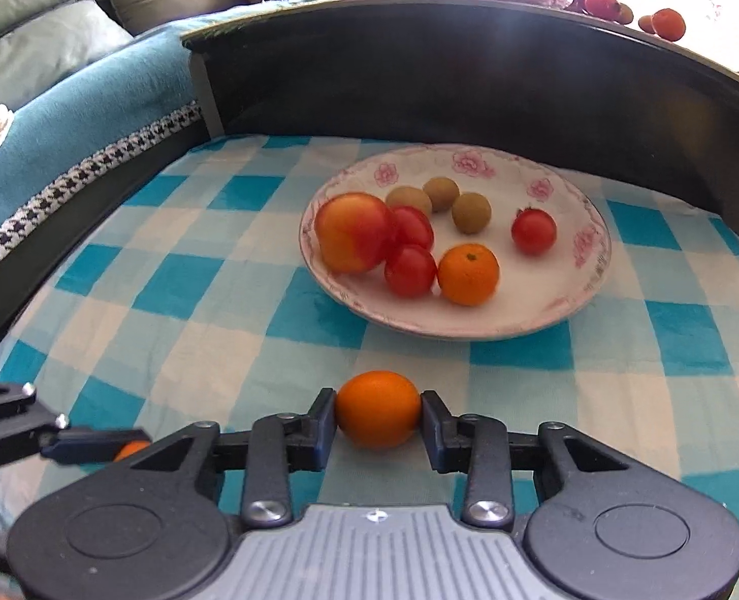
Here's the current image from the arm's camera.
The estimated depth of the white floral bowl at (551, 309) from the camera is 16.3 centimeters.
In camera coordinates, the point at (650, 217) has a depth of 24.1 centimeters.
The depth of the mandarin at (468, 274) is 18.1 centimeters.
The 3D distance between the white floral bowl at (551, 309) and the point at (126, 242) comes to 32.0 centimeters.
